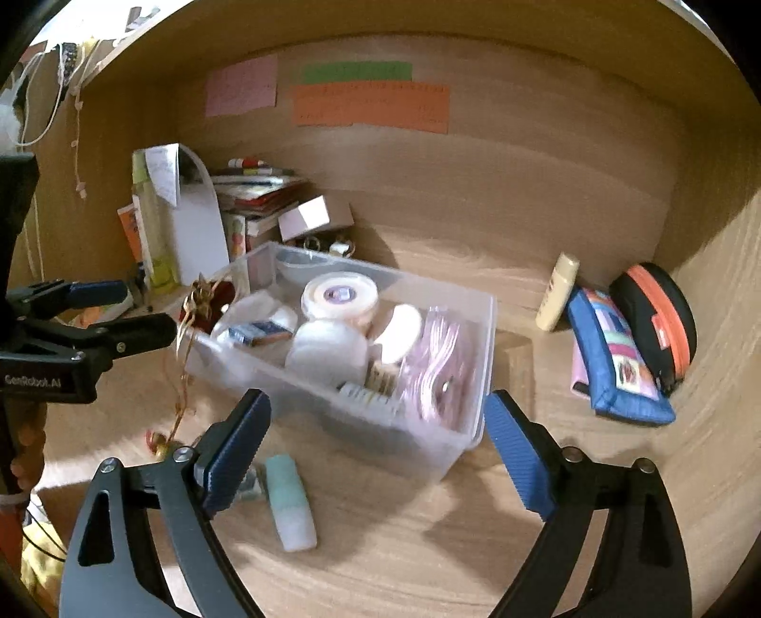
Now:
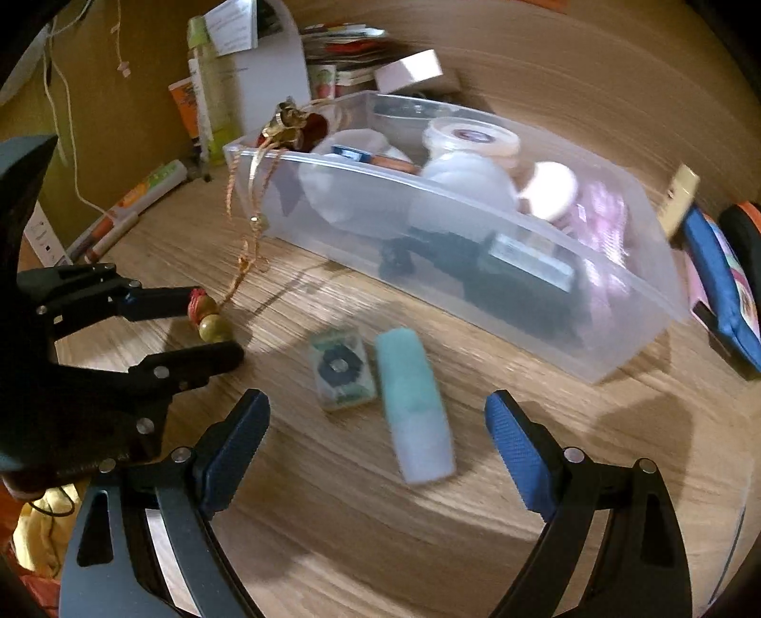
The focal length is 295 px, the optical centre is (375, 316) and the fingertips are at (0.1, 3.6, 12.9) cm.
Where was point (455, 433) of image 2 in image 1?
[317, 520]
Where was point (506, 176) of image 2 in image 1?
[356, 335]
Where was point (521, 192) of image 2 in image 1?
[377, 338]
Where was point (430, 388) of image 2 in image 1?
[299, 493]
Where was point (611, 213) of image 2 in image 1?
[440, 352]
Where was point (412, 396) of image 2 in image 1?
[287, 498]
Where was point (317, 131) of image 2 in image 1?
[224, 298]
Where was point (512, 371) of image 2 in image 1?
[364, 479]
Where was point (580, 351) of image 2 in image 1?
[413, 465]
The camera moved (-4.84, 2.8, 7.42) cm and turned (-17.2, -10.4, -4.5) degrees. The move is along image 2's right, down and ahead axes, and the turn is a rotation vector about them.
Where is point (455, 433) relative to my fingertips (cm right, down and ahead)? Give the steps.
In image 1: (317, 520)
Lens distortion: too large to triangulate
Estimated depth ≈ 12.0 cm
Right of the camera ≈ 3.5 cm
Down from the camera ≈ 5.2 cm
Offset = (right, down, depth) − fingertips = (3.5, 5.2, 12.0) − (0.1, 3.6, 12.9) = (3.4, 1.6, -0.9) cm
Between the fingers? maybe
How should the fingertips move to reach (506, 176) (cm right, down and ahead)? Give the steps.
In image 1: (356, 335)
Lens distortion: too large to triangulate
Estimated depth ≈ 14.0 cm
Right of the camera ≈ 7.3 cm
Down from the camera ≈ -7.9 cm
Offset = (right, down, depth) − fingertips = (7.3, -7.9, 14.0) − (0.1, 3.6, 12.9) = (7.2, -11.5, 1.1) cm
Between the fingers? no
